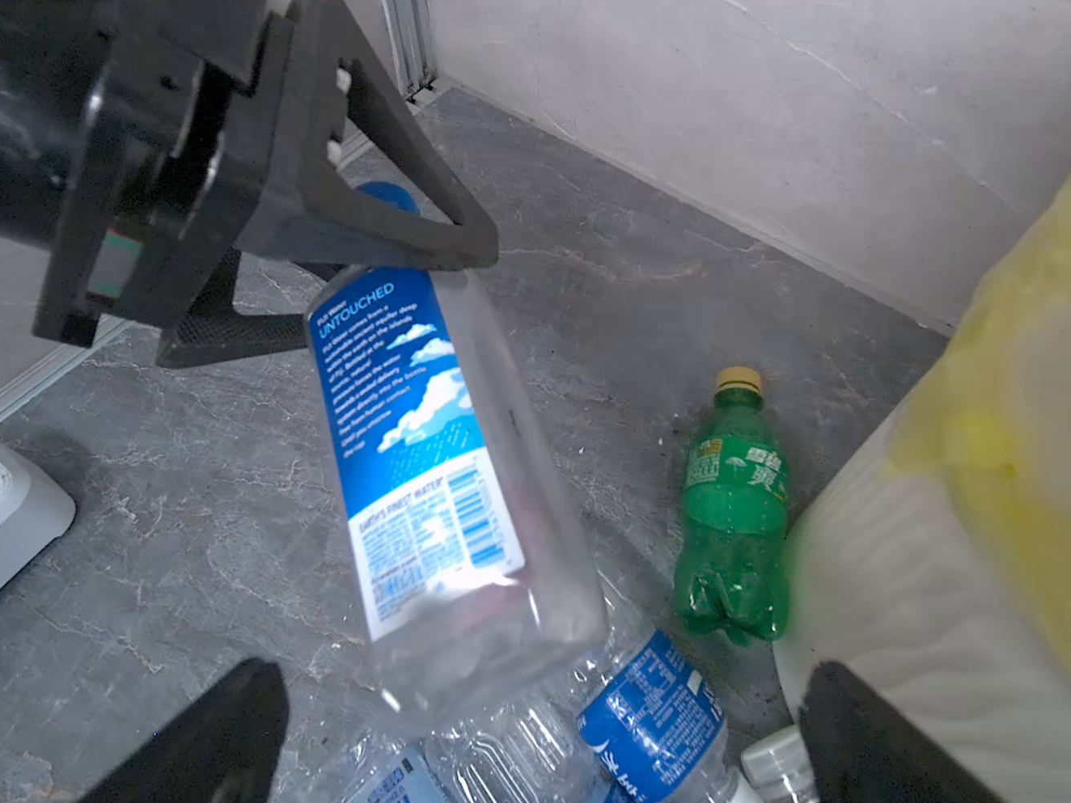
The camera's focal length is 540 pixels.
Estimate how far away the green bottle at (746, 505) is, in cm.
30.3
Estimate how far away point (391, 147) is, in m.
0.156
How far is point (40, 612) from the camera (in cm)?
33.2
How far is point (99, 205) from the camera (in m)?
0.107
